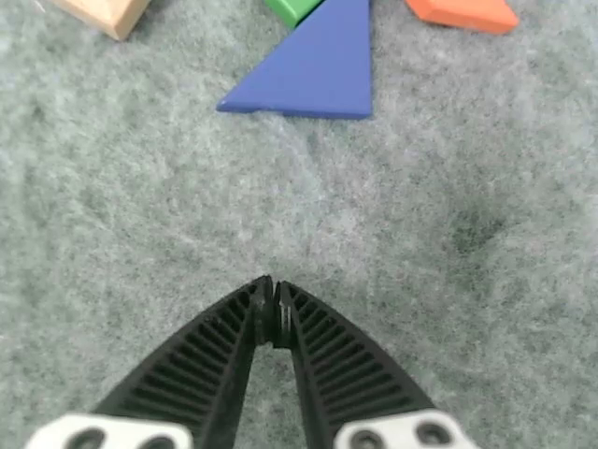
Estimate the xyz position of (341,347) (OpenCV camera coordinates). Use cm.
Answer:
(0.8, 2.9, 10.0)

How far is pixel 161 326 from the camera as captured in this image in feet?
0.417

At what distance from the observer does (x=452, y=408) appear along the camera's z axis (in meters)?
0.143

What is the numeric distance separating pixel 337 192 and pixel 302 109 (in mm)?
29

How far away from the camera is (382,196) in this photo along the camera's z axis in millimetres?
142

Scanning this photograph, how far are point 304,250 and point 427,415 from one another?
0.232 ft

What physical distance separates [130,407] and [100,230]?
6.3 centimetres

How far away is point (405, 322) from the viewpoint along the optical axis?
0.141 meters

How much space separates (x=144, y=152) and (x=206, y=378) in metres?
0.072

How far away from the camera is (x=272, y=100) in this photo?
0.422 feet

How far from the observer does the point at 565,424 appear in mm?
150

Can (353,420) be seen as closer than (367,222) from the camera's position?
Yes

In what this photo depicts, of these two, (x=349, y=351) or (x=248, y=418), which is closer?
(x=349, y=351)

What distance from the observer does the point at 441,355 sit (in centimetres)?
14.3

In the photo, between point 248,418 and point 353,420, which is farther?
point 248,418

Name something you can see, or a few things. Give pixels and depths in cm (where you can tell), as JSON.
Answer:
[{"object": "tray", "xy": [104, 14], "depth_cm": 11.9}, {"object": "dark blue triangle", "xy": [313, 76], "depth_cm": 13.1}, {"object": "green square", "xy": [291, 10]}, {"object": "orange parallelogram", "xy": [462, 12]}]

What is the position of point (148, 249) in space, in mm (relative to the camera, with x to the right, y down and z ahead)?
(-48, 7, 127)

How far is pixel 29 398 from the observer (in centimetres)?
11.9
